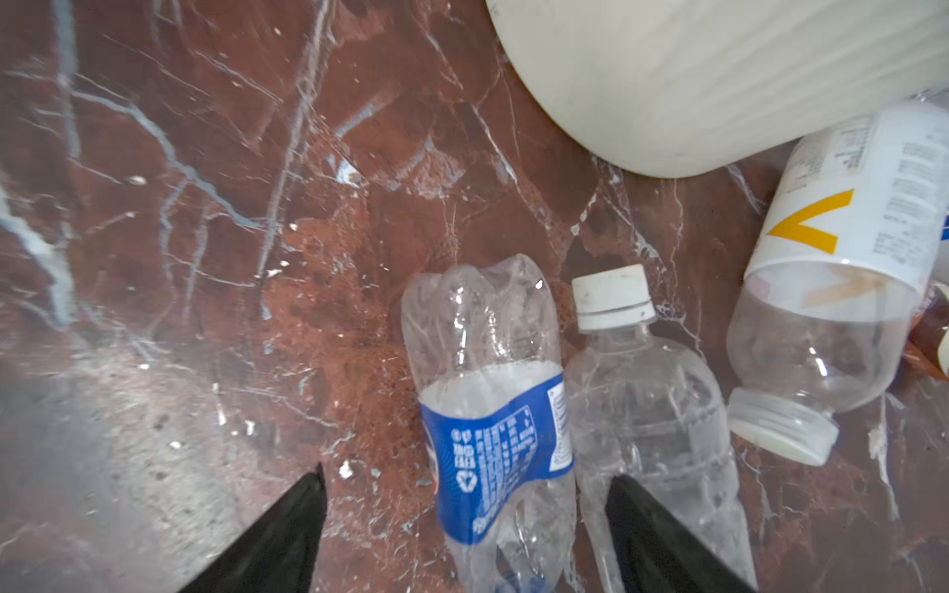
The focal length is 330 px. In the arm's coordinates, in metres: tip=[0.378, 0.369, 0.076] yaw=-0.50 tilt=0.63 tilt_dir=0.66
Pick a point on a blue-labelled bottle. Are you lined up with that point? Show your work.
Blue-labelled bottle: at (493, 410)
Going straight down, the gripper lands at: (441, 463)
Offset right in the image ≈ 0.015 m
Offset up in the image ≈ 0.018 m
Image right, in the arm's axes = (cos(yaw), sin(yaw)) = (cos(-0.50), sin(-0.50)) = (0.878, -0.479)
Image up, in the arm's axes = (-sin(yaw), cos(yaw)) = (0.479, 0.878)
Move = offset right × image right + offset up × image up = 0.015 × (0.878, -0.479) + 0.018 × (0.479, 0.878) = (0.022, 0.009) m
New position = tip + move = (0.378, 0.369) + (0.022, 0.009) = (0.400, 0.378) m
Length of the move = √(0.022² + 0.009²) = 0.024 m
Lined up (within 0.02 m)? 0.024 ≥ 0.02, so no
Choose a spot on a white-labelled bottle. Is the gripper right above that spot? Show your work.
White-labelled bottle: at (832, 287)
Going straight down, the gripper lands at: (441, 463)
Offset right in the image ≈ 0.188 m
Offset up in the image ≈ 0.061 m
Image right, in the arm's axes = (cos(yaw), sin(yaw)) = (cos(-0.50), sin(-0.50)) = (0.878, -0.479)
Image up, in the arm's axes = (-sin(yaw), cos(yaw)) = (0.479, 0.878)
Move = offset right × image right + offset up × image up = 0.188 × (0.878, -0.479) + 0.061 × (0.479, 0.878) = (0.194, -0.036) m
New position = tip + move = (0.378, 0.369) + (0.194, -0.036) = (0.572, 0.333) m
Length of the move = √(0.194² + (-0.036)²) = 0.197 m
Lined up (within 0.02 m)? 0.197 ≥ 0.02, so no
